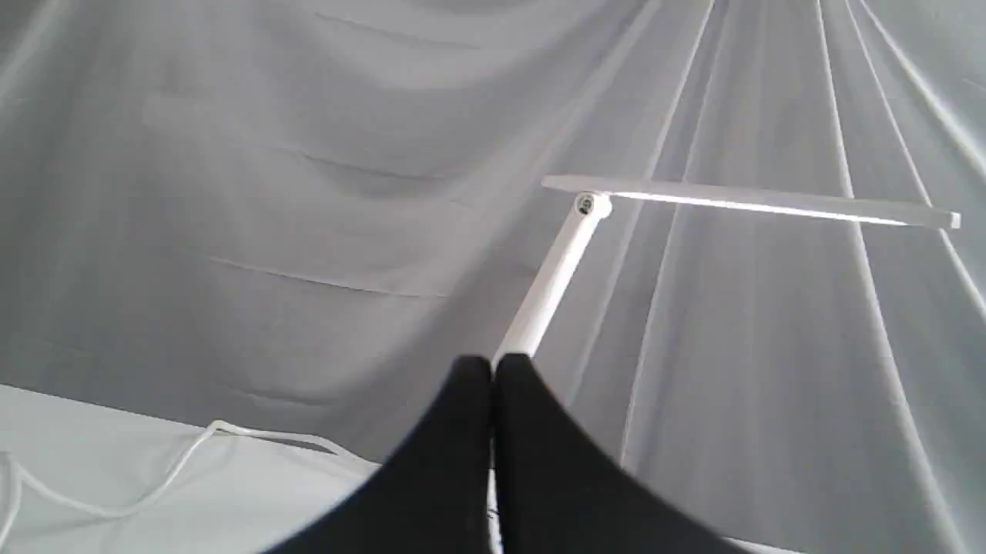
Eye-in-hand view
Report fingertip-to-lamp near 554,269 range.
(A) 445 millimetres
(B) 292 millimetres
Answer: A
